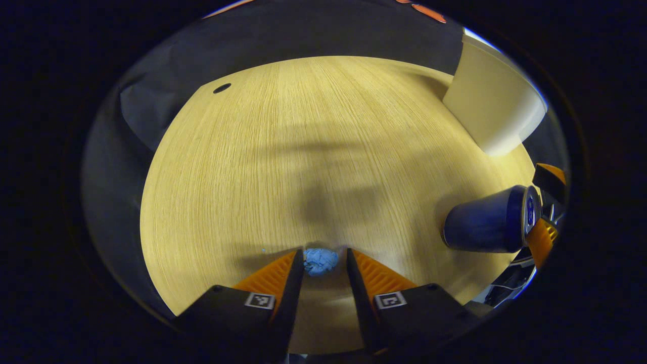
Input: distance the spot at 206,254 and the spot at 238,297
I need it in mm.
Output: My estimate is 139 millimeters.
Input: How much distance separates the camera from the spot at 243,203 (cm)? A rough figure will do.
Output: Estimated at 18 centimeters.
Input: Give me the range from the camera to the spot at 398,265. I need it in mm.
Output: Roughly 149 millimeters.
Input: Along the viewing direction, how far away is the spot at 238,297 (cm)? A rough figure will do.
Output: Estimated at 6 centimeters.
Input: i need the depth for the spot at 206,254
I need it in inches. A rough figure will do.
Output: About 6 inches from the camera.
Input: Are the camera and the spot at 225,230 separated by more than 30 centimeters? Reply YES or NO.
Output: NO
